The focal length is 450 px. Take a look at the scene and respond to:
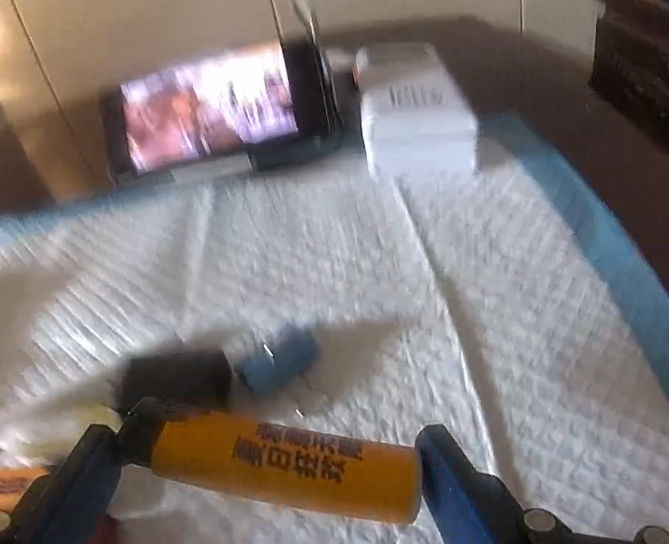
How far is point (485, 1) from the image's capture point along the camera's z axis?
0.582 m

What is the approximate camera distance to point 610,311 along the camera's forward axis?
0.584 feet

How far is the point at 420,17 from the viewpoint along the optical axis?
599 mm

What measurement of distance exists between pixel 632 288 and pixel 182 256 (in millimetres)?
239

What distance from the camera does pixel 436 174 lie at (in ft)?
0.871

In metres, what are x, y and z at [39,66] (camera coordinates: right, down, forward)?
(-0.466, -0.355, 0.570)

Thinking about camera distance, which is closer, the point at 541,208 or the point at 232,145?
the point at 541,208

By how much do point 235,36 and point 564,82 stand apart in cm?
46.5

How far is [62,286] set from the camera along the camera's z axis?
0.787 ft

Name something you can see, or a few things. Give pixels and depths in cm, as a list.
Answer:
- blue clip (278, 363): 16.8 cm

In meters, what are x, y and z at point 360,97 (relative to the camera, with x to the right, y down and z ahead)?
(0.019, -0.112, 0.276)

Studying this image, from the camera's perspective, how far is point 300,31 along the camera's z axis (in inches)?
23.83

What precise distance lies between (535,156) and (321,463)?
257 millimetres

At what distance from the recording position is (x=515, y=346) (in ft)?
0.567

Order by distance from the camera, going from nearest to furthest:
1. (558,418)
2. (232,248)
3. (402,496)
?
(402,496)
(558,418)
(232,248)

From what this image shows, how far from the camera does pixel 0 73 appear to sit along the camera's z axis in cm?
55.7

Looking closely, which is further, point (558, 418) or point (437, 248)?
point (437, 248)

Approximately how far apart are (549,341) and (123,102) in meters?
0.298
